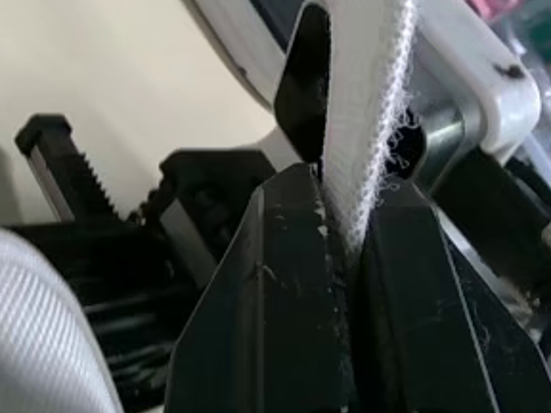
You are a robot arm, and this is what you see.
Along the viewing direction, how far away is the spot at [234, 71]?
38.2 cm
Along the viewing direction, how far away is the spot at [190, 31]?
36.3 cm
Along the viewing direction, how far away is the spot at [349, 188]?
7.7 cm
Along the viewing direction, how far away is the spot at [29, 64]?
24.3 cm
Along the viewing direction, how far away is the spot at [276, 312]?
6.4 cm
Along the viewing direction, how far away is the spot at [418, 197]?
7.7 cm
